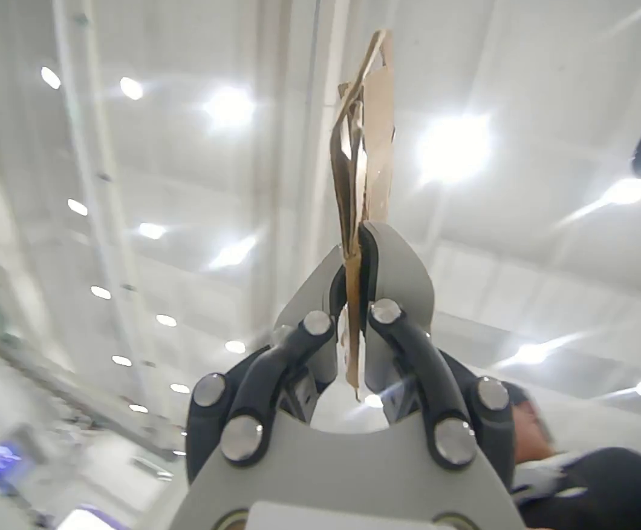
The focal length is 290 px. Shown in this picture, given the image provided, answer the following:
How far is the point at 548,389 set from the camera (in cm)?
374.9

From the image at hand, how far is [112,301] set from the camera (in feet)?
15.538

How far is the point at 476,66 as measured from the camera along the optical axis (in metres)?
2.534

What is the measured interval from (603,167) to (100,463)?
8775 mm

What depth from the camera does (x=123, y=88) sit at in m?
3.523

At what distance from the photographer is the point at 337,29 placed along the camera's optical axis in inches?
102.63

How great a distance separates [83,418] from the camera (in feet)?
19.251

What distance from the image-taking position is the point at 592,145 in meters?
2.425

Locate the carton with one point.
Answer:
(367, 135)

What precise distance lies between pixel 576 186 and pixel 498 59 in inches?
58.59

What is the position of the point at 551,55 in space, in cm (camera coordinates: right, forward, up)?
(212.1, 225.9, 191.1)

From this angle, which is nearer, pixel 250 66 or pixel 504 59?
pixel 504 59

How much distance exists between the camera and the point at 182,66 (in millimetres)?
3207

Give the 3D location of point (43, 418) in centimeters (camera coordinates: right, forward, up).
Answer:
(-505.5, 539.3, -280.0)

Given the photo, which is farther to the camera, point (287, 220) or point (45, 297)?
point (45, 297)

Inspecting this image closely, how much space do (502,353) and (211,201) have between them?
442.7 cm

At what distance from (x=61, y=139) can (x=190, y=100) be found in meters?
2.037
